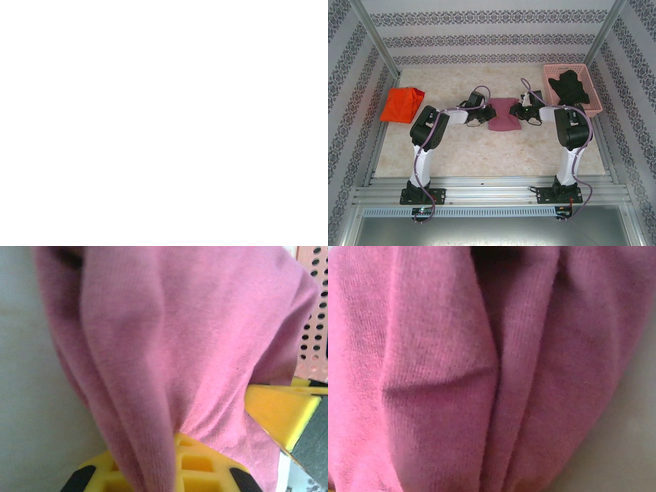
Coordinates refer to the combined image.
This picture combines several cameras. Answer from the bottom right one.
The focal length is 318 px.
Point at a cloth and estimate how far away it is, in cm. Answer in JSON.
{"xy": [441, 371], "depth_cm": 5.7}
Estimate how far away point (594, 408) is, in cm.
7.1
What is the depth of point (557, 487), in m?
0.09
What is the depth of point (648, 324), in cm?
7.2
